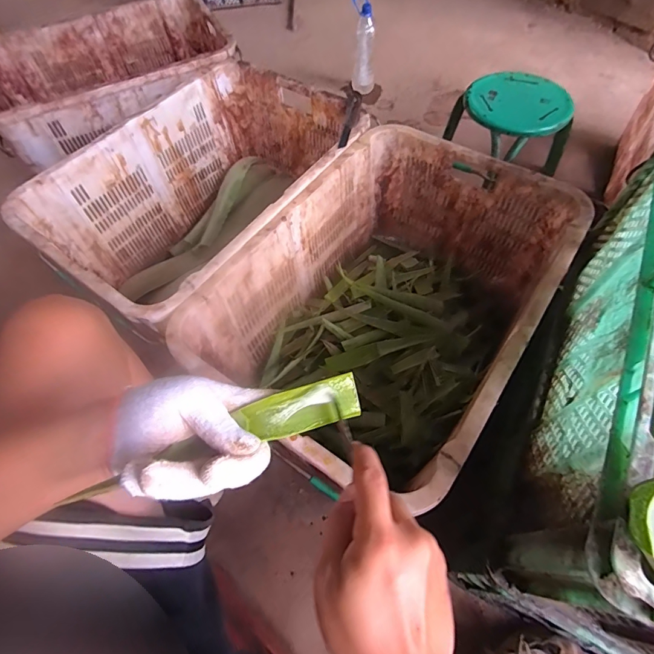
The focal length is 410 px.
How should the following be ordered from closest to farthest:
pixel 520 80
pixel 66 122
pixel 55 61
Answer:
pixel 66 122, pixel 520 80, pixel 55 61

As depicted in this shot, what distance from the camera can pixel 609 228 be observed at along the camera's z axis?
2.284 feet

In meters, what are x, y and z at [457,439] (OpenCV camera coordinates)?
(0.169, 0.146, 0.523)

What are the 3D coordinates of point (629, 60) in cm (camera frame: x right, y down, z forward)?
(131.3, -115.6, 175.9)

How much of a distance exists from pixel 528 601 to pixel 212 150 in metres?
1.212

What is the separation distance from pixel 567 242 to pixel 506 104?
62.5cm

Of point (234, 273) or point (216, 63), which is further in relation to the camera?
point (216, 63)

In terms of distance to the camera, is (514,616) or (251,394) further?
(514,616)

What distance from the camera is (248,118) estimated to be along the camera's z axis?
1.152m

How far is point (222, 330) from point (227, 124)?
0.723m

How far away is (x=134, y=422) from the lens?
27.9 cm

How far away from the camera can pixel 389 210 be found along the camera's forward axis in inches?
41.65

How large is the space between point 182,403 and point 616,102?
1.952 metres

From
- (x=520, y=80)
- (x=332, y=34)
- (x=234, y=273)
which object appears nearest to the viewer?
(x=234, y=273)

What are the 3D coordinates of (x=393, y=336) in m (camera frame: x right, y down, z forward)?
(0.130, 0.020, 0.799)

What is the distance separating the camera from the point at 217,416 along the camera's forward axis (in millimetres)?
278

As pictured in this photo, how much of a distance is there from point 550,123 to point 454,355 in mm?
720

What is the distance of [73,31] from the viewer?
50.05 inches

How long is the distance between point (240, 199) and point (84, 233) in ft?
1.312

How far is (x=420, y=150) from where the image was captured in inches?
34.85

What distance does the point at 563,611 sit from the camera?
1.623 feet

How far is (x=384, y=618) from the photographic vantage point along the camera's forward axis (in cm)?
22.7

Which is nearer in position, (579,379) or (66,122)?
(579,379)
